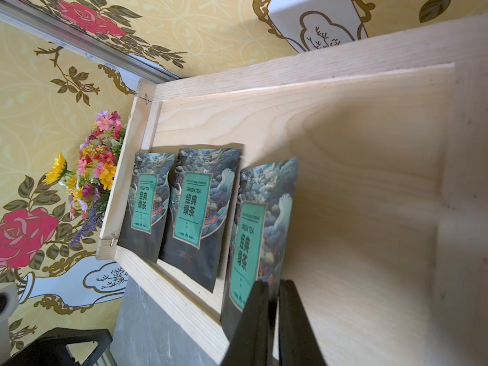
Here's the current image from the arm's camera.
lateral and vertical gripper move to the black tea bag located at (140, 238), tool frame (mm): 122 left, 79 down
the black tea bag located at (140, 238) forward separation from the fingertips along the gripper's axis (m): 0.11
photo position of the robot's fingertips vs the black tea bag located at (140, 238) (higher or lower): lower
